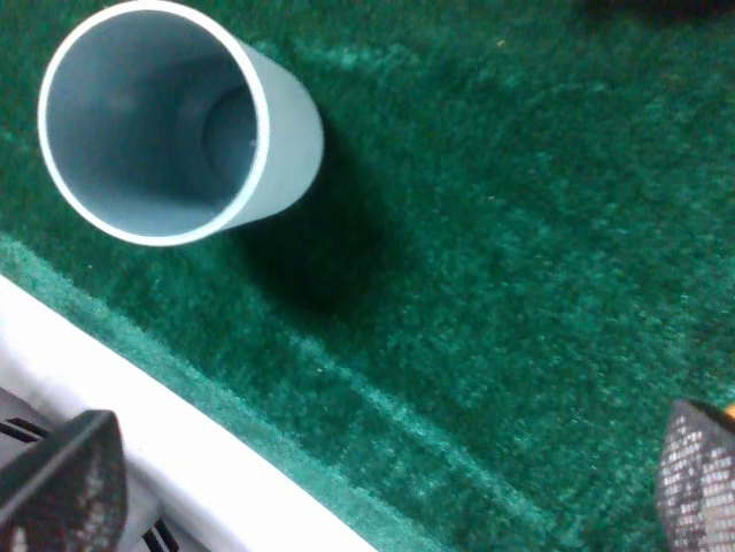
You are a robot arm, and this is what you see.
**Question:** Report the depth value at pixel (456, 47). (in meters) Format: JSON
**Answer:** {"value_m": 0.295}

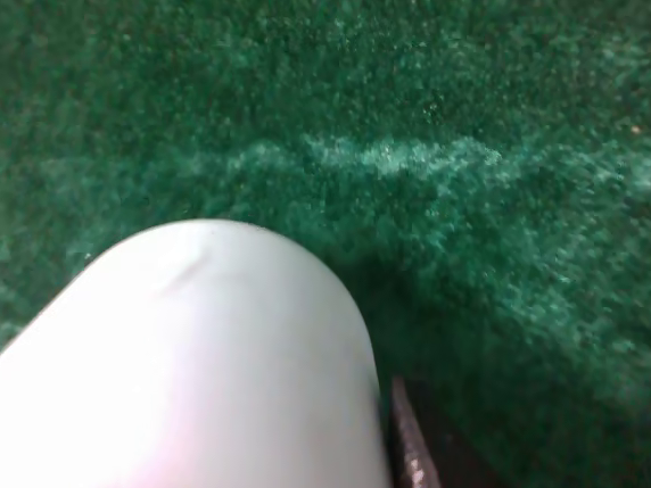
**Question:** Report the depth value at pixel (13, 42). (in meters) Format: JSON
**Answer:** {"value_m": 0.202}

